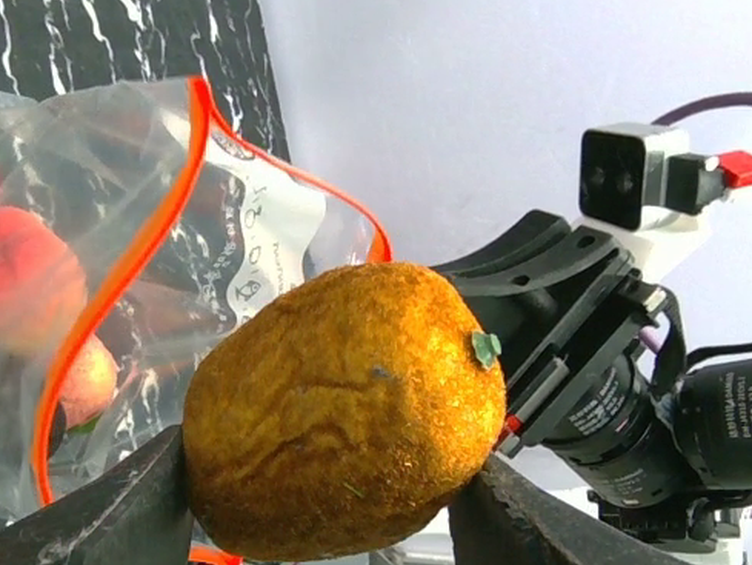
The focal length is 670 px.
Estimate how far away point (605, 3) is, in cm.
66.6
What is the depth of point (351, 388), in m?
0.109
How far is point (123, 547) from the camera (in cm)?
9.0
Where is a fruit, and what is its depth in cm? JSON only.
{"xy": [343, 405], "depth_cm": 10.9}
